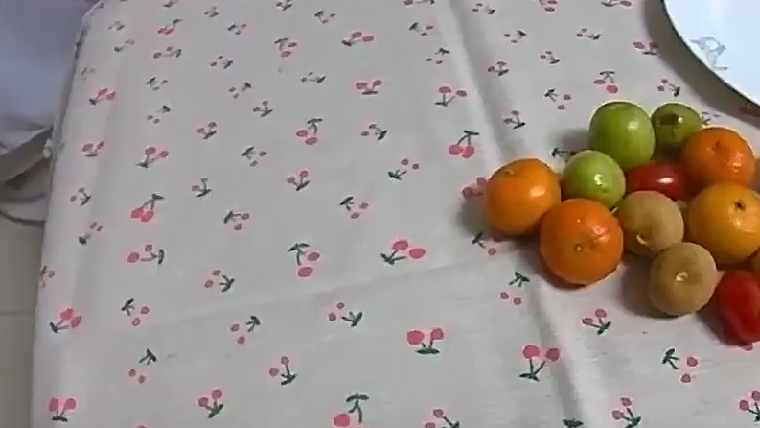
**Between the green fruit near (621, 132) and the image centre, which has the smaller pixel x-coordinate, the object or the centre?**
the centre

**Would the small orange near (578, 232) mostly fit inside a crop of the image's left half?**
no

